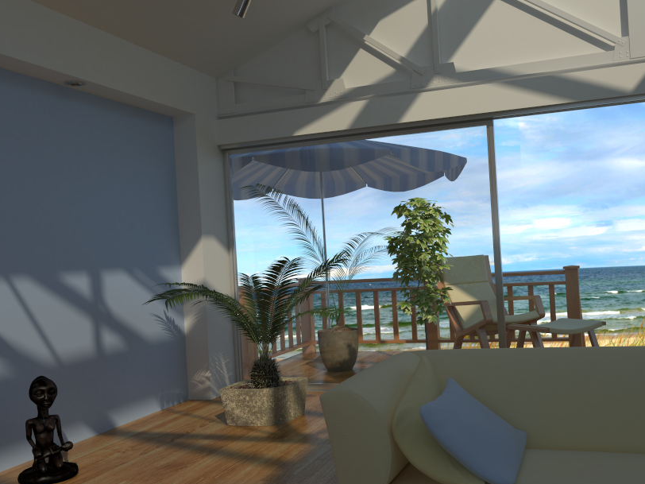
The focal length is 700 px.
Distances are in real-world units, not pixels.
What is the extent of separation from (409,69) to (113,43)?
2096 millimetres

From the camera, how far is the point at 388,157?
5341mm

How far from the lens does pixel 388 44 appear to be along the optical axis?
5.31 meters

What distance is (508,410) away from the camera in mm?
2526

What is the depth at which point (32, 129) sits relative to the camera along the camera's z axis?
419 centimetres

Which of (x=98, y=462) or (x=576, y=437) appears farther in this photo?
(x=98, y=462)

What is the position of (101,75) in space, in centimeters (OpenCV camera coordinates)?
(-138, -104, 448)

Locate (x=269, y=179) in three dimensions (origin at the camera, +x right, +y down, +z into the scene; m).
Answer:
(-0.42, -0.51, 5.71)

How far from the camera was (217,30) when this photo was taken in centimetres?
508

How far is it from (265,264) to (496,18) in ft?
8.39

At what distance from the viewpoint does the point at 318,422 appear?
176 inches

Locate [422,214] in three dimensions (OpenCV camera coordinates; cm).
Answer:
(65, -18, 454)

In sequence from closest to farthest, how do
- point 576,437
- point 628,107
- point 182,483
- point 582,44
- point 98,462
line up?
point 576,437 < point 182,483 < point 98,462 < point 582,44 < point 628,107

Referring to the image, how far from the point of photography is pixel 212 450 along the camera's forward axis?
13.0 ft

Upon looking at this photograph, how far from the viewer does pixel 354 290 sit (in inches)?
214

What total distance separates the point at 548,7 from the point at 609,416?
3335 millimetres

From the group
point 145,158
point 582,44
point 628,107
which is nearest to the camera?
point 582,44

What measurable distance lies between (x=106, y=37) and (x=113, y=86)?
0.30 metres

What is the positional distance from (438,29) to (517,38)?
58 centimetres

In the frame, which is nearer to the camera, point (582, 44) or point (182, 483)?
point (182, 483)

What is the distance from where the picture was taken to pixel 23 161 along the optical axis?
4.11 m

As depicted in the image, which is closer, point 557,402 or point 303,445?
point 557,402

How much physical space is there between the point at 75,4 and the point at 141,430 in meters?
2.63
